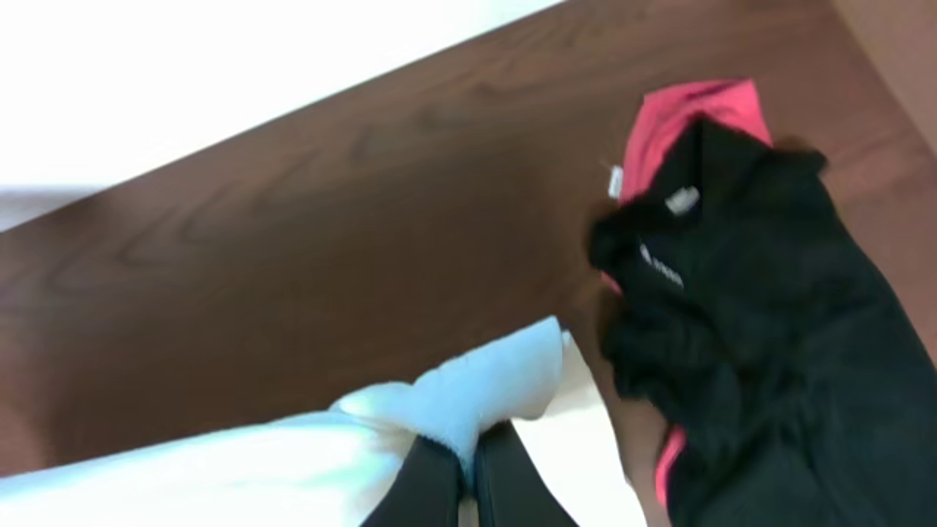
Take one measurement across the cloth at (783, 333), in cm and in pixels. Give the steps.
Real size ≈ 24.0 cm
Edge pixels: (634, 396), (890, 290)
Size in pixels = √((890 - 634)² + (396 - 290)²) = 277 px
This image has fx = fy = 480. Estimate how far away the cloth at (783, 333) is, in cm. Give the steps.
Distance from the camera = focal length · real size / size in pixels = 480 · 24.0 / 277 = 41.6 cm
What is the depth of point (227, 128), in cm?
60.0
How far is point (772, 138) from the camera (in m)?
0.484
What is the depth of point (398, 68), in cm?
58.9
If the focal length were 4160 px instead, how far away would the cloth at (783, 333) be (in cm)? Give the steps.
Distance from the camera = focal length · real size / size in pixels = 4160 · 24.0 / 277 = 360.4 cm
